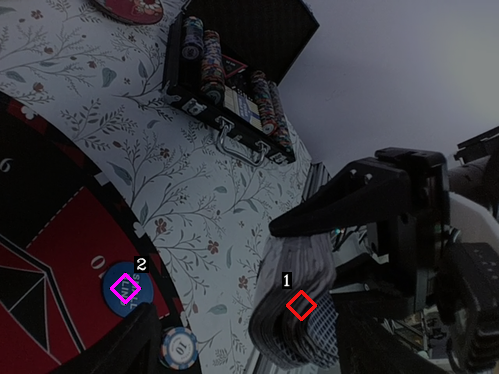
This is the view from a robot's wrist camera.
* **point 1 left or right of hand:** right
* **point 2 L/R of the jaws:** left
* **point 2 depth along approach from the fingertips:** 7.3 cm
